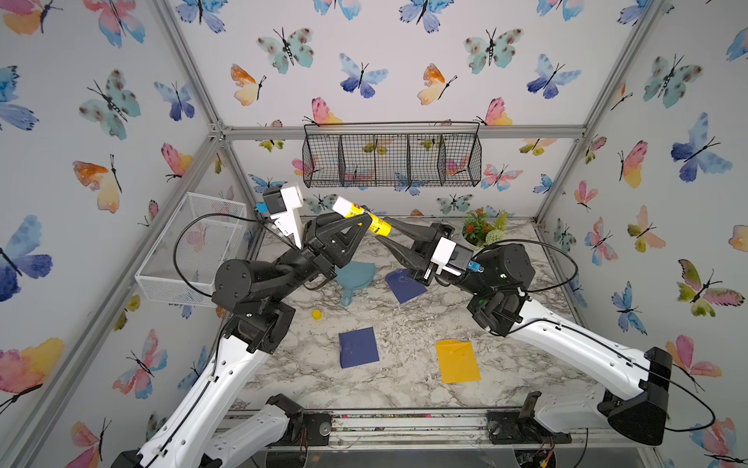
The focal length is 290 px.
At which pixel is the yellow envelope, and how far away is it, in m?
(458, 363), 0.866 m
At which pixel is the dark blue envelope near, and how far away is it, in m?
(358, 347), 0.892 m
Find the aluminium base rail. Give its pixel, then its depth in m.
(372, 429), 0.765 m
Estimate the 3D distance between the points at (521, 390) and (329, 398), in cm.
53.3
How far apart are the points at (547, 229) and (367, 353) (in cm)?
90.6
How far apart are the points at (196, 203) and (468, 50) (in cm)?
84.0
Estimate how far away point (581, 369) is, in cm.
45.1
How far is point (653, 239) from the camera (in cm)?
72.9
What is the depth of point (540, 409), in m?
0.628
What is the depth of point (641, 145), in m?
0.766
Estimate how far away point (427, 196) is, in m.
1.199
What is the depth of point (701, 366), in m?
0.622
